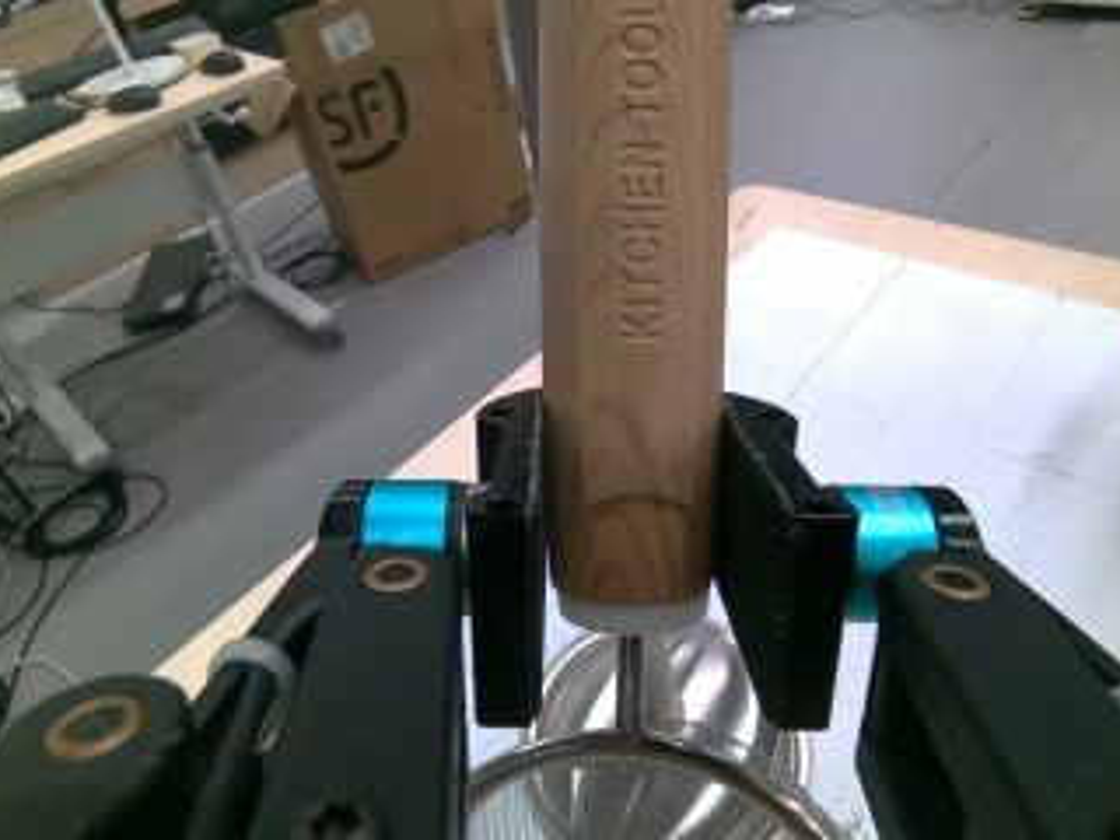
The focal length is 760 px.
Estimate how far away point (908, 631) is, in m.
0.067
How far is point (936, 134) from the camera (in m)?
2.219
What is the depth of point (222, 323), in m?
1.954
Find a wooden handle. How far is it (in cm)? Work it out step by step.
Position in the image: (635, 113)
Edge pixels: (544, 316), (722, 316)
Apparent size = 722 - 544 = 178 px
Physical size ≈ 2.3 cm
Distance = focal length · physical size / apparent size = 760 · 2.3 / 178 = 9.8 cm
